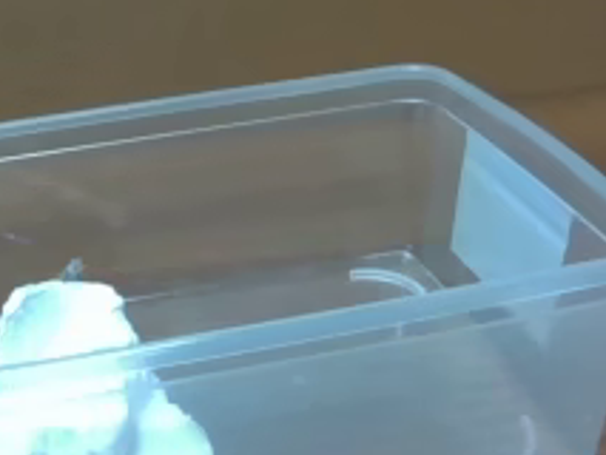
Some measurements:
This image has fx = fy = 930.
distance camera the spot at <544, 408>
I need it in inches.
around 13.1 inches
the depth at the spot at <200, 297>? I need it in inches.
around 18.0 inches
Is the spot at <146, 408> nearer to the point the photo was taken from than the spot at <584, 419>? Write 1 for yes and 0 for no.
1
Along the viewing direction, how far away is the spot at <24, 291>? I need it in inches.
around 14.1 inches
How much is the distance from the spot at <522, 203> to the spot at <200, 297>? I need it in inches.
around 6.2 inches
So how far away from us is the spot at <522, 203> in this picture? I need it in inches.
around 15.3 inches
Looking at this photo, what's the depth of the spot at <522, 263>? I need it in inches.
around 15.7 inches
